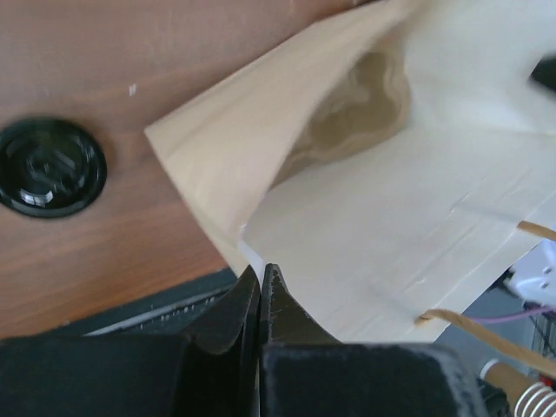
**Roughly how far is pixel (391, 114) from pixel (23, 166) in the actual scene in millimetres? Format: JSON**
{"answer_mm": 413}

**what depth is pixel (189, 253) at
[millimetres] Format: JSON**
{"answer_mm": 416}

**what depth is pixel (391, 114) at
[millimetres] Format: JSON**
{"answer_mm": 451}

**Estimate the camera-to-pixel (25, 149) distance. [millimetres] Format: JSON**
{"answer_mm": 284}

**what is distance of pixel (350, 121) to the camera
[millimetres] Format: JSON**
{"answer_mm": 431}

